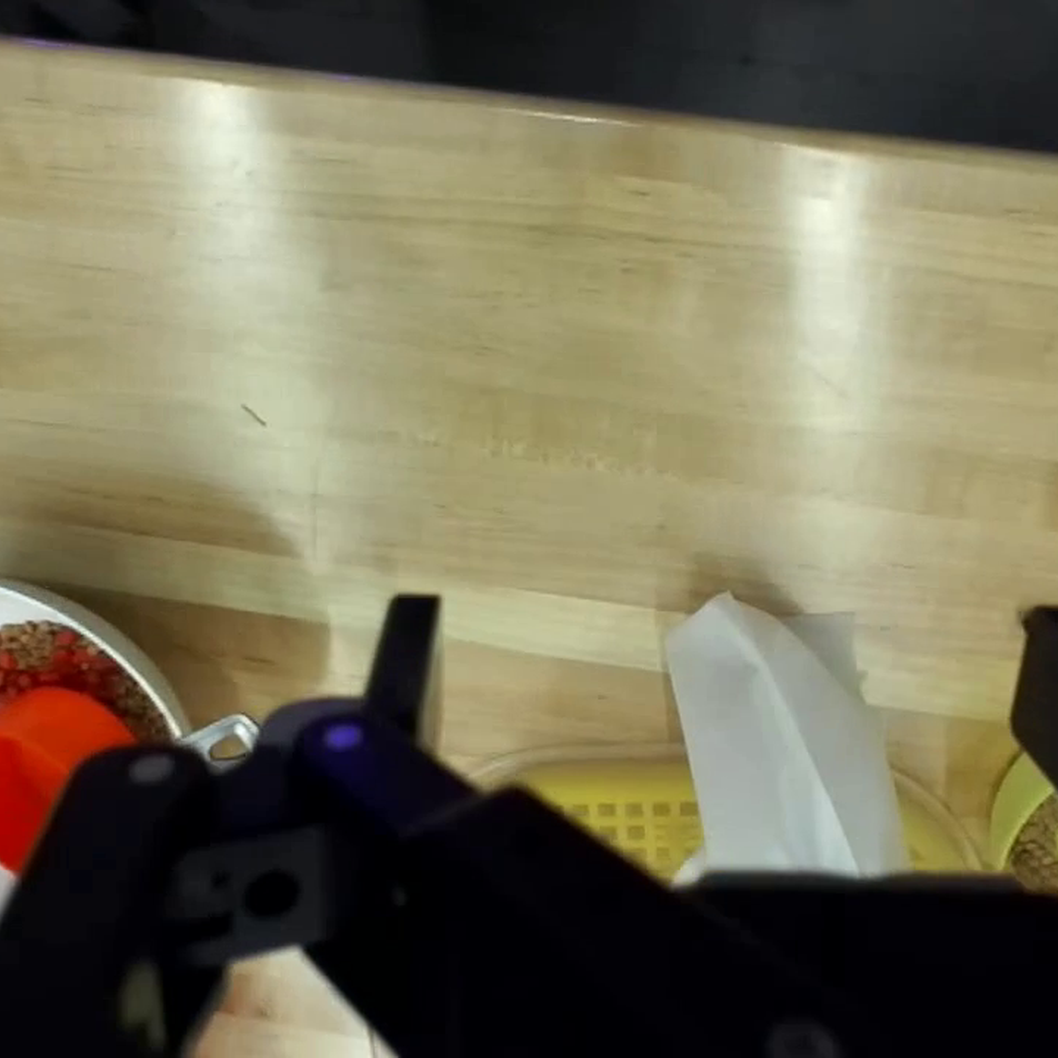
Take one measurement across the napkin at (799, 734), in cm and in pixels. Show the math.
Real size ≈ 7.5 cm
Edge pixels: (684, 740), (885, 730)
Size in pixels = √((885 − 684)² + (740 − 730)²) = 201 px
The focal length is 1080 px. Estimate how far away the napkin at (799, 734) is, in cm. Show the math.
Depth = focal length × real size / size in pixels = 1080 × 7.5 / 201 = 40.3 cm
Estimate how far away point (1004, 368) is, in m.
0.375
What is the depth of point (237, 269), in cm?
39.2
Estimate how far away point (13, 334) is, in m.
0.410
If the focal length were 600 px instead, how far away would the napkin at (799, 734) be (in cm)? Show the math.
Depth = focal length × real size / size in pixels = 600 × 7.5 / 201 = 22.4 cm
